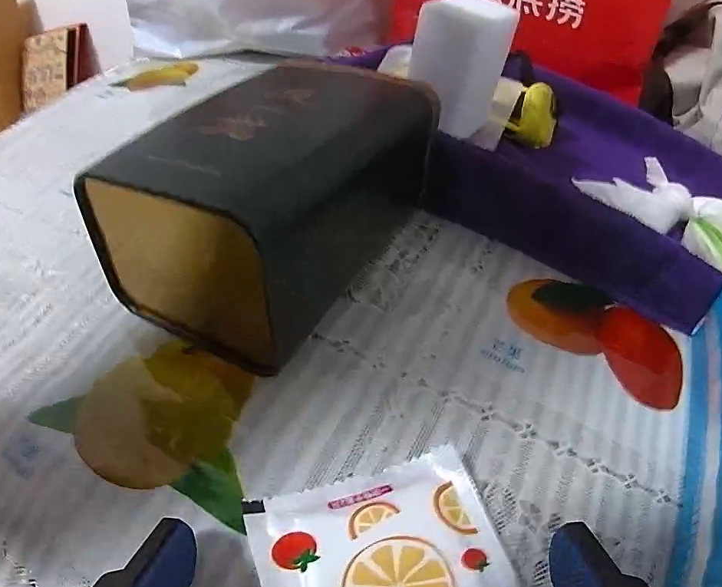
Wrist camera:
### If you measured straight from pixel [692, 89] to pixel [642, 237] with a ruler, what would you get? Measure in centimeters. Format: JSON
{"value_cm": 26.4}

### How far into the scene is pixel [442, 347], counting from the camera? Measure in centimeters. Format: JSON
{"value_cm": 16.4}

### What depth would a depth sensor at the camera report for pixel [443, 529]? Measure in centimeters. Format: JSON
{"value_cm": 11.5}

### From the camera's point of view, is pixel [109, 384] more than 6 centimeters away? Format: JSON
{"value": true}

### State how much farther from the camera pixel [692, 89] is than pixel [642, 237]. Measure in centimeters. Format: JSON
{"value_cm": 13.3}

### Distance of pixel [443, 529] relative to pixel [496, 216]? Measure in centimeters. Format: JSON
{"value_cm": 13.8}

